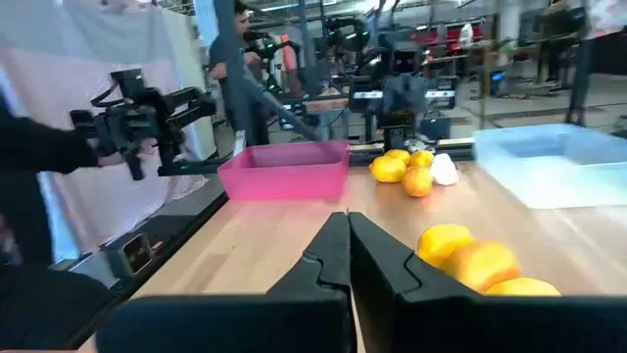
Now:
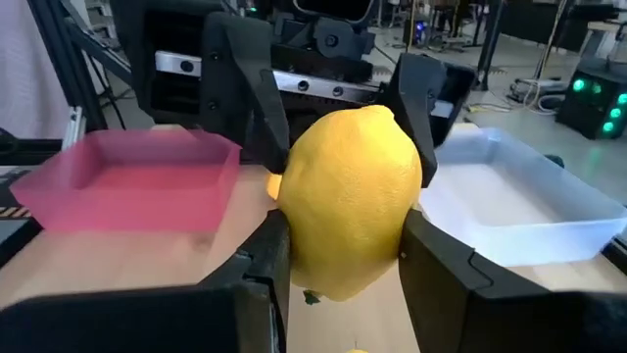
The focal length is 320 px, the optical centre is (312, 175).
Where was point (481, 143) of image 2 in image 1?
[550, 138]
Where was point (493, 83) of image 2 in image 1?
[593, 123]
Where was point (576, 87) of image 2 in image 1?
out of view
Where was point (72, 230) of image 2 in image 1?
[245, 200]
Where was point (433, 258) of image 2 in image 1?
on the gripper
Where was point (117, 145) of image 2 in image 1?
[263, 156]
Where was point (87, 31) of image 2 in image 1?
[254, 82]
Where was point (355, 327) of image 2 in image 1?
hidden
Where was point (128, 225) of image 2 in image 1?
[281, 194]
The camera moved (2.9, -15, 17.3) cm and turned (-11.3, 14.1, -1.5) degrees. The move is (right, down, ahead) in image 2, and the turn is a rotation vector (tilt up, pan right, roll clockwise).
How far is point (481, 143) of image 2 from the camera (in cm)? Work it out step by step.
Match in image 1: (550, 138)
Lens distortion: small
Corrected for the turn = (550, 138) rotated by (11.3, -14.1, 1.5) degrees = (452, 86)
Parallax in y = 86 - 143 = -57 px
Pixels from centre = 86 - 175 = -89 px
Depth = (focal length * move down - pixels from centre * move ahead) / parallax = (320 * (-15) - (-89) * 17.3) / (-57) = (-4800 - (-1539.7)) / (-57) = -3260.3 / (-57) = 57.2 cm
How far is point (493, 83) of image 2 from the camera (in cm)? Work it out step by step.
Match in image 1: (593, 123)
Lens distortion: small
Corrected for the turn = (593, 123) rotated by (11.3, -14.1, 1.5) degrees = (487, 75)
Parallax in y = 75 - 83 = -8 px, too small to triangulate
Depth ~ 411.8 cm
